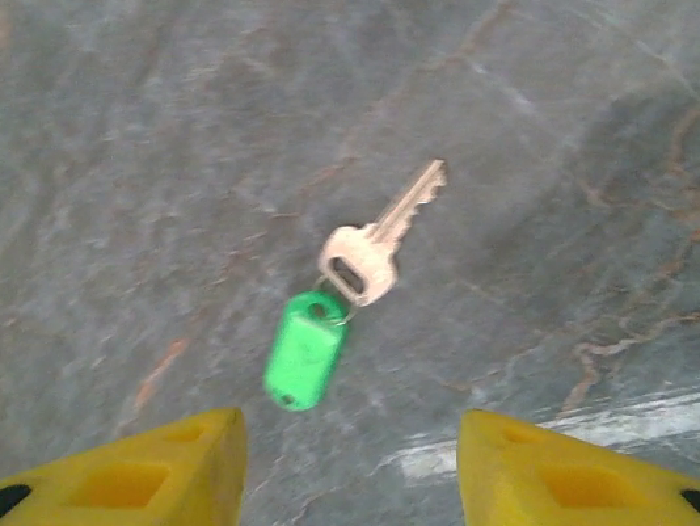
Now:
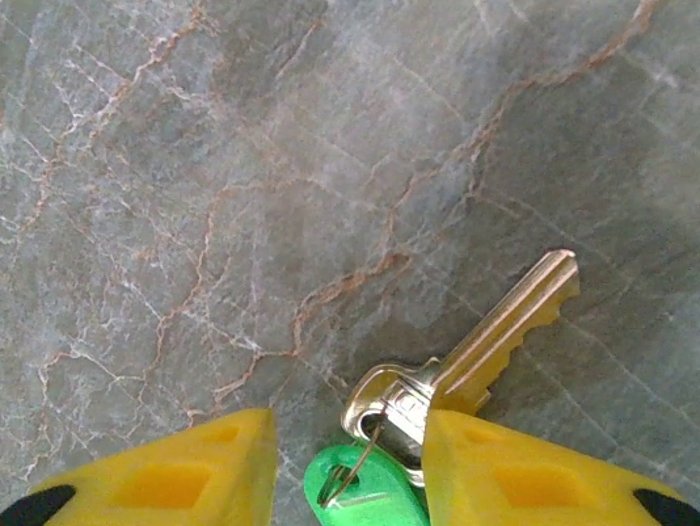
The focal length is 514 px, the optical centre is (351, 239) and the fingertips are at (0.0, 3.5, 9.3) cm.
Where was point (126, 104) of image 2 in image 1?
[223, 66]
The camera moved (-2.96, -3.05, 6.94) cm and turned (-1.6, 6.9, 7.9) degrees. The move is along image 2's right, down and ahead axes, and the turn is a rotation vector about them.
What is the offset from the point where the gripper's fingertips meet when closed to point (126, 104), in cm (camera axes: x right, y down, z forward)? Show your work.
Match in image 1: (223, 66)
Lens distortion: small
Corrected for the turn = (223, 66) rotated by (1.6, -6.9, -7.9) degrees = (128, 67)
Shift in y = 67 - 104 = -37 px
Pixels from centre = 67 - 239 = -172 px
Depth = (focal length · move down - pixels from centre · move ahead) / shift = (514 · (-3.05) - (-172) · 6.94) / (-37) = (-1567.7 - (-1193.68)) / (-37) = -374.02 / (-37) = 10.1 cm
Right of the camera = (x - centre x) · depth / focal length = (126 - 351) · 10.1 / 514 = -4.4 cm
Down from the camera = (y - centre y) · depth / focal length = (104 - 239) · 10.1 / 514 = -2.7 cm
From the fingertips = (right, down, depth) - fingertips = (-4.4, -2.7, 10.1) - (0.0, 3.5, 9.3) = (-4.4, -6.2, 0.8) cm
Between the fingers? no
